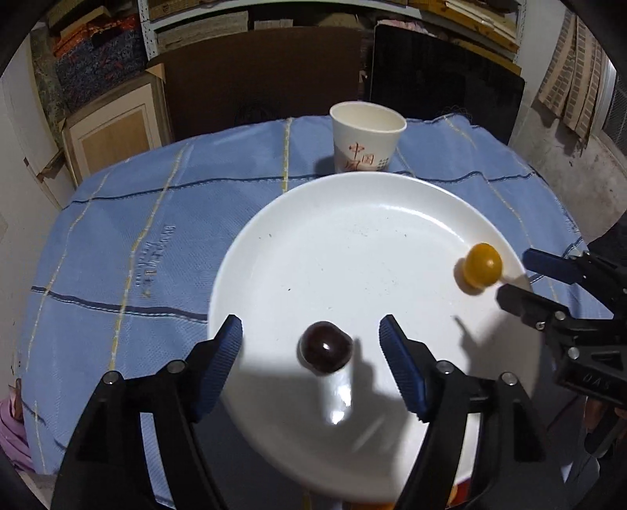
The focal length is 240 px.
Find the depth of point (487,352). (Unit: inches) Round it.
6
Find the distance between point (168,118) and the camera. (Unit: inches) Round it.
30
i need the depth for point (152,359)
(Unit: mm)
146
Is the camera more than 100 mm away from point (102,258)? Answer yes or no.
Yes
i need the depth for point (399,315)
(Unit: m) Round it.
0.17
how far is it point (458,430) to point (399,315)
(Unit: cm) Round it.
13
